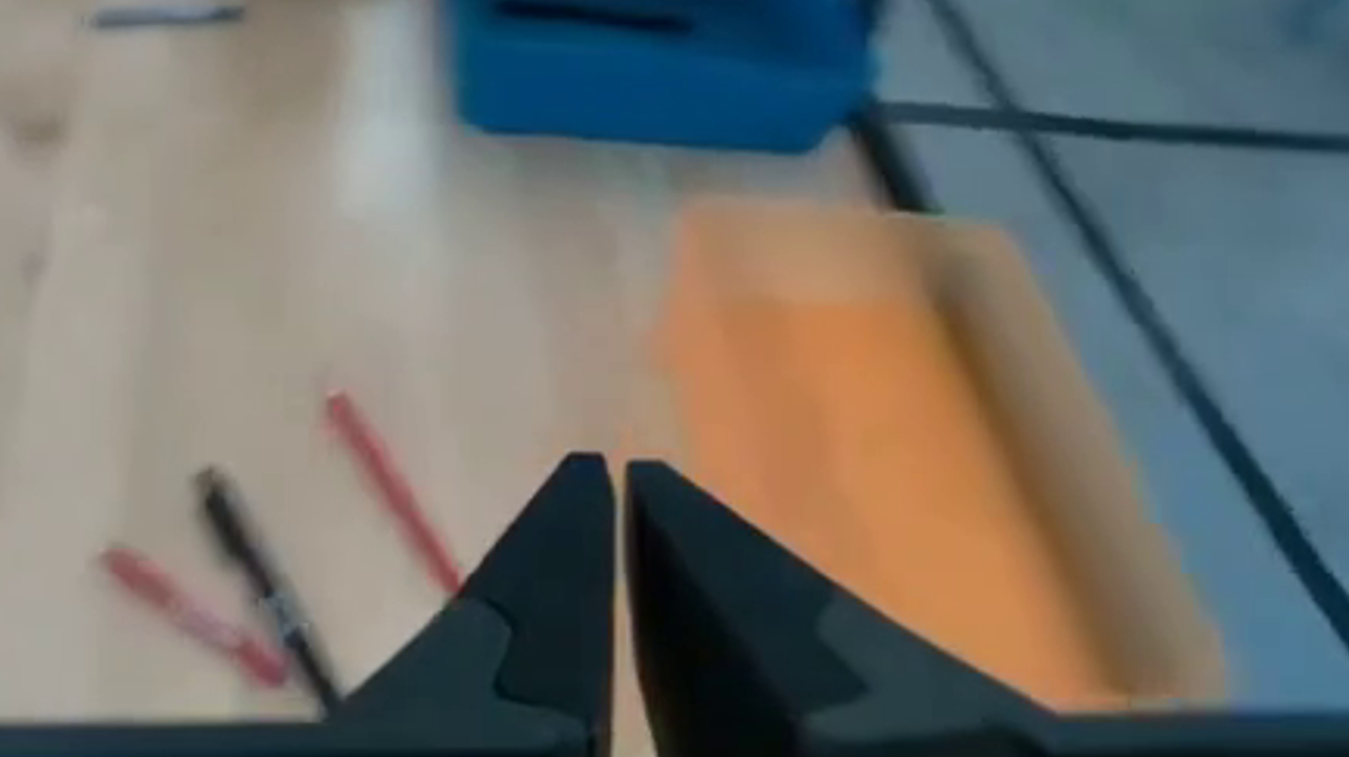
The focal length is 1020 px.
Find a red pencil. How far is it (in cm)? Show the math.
Location: (147, 584)
Opposite edges: (107, 552), (283, 681)
Size in pixels = √((283 − 107)² + (681 − 552)²) = 218 px
True size ≈ 8.7 cm
Depth = focal length × true size ÷ size in pixels = 1020 × 8.7 ÷ 218 = 40.7 cm
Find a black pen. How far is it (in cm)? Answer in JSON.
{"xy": [225, 518], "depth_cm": 41.1}
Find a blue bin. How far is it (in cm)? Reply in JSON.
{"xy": [633, 60], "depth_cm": 56.4}
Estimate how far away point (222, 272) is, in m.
0.495
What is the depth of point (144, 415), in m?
0.438
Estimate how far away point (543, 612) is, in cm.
7.1
